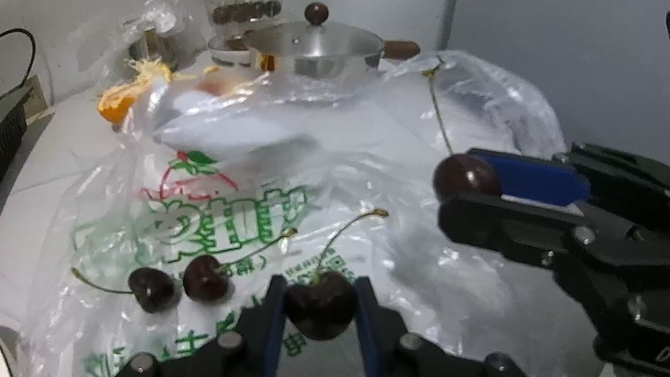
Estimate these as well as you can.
will need to grip the dark cherry located at (321, 311), how wide is it
roughly 2.7 cm
Straight-line distance, the printed plastic bag located at (205, 214) to the dark cherry located at (321, 311)?
roughly 13.0 cm
